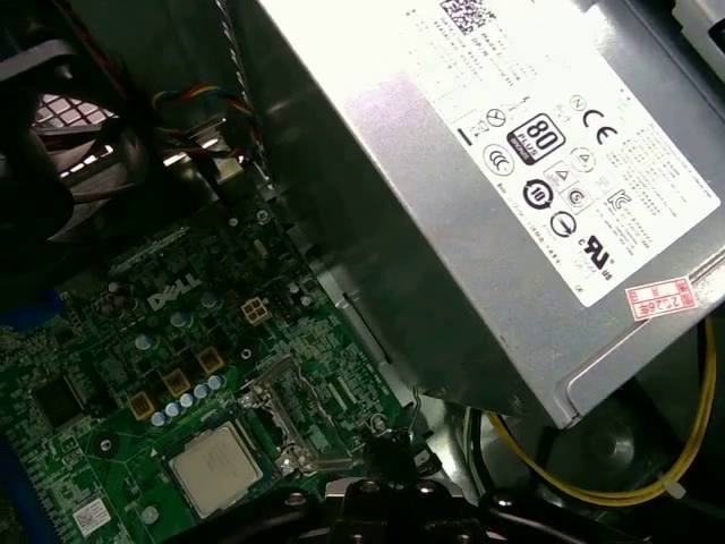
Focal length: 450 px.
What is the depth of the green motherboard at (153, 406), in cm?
20.5
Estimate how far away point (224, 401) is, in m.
0.214
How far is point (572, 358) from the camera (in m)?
0.090
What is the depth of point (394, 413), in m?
0.222
